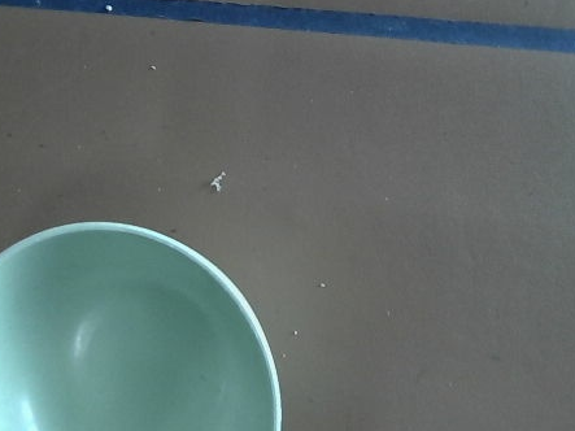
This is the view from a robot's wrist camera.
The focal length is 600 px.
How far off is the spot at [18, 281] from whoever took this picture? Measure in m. Roughly 0.24 metres.
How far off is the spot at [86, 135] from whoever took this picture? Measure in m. Roughly 0.28 metres.
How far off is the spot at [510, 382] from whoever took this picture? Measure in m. Roughly 0.27 metres.
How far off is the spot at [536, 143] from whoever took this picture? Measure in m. Roughly 0.26 metres.
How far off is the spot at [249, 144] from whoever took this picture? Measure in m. Roughly 0.27 metres.
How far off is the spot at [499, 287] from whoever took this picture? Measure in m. Roughly 0.26 metres.
